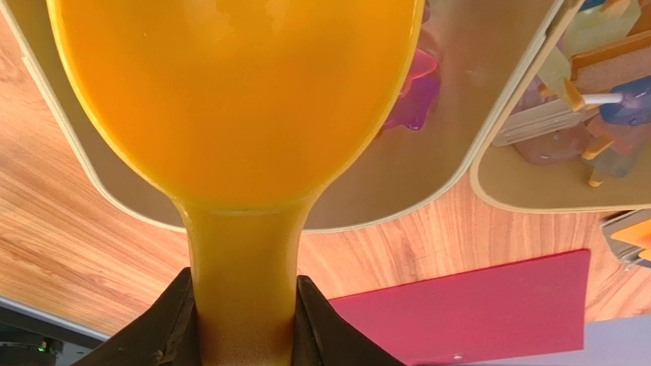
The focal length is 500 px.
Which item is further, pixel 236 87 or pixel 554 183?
pixel 554 183

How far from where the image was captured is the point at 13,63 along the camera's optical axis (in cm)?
14.6

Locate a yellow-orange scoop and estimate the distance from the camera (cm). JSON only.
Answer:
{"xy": [233, 52], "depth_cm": 8.2}

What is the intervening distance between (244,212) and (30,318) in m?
0.335

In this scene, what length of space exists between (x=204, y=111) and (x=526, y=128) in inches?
4.73

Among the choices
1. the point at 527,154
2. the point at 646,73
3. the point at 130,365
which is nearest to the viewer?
the point at 130,365

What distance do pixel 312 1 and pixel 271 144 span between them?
2.4cm

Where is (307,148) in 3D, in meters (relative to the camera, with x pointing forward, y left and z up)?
(0.088, 0.003, 0.006)

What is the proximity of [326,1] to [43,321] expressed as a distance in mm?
362

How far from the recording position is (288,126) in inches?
3.43

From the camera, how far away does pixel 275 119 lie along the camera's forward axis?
86 millimetres

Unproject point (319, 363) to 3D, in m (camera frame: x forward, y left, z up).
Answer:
(0.076, 0.001, -0.028)

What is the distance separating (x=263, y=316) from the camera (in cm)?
10.4

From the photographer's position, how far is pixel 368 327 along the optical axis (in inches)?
17.00

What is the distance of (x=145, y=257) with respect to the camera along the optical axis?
277mm

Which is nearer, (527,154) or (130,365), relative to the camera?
(130,365)

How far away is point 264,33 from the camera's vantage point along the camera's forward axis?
0.271ft

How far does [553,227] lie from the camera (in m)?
0.293
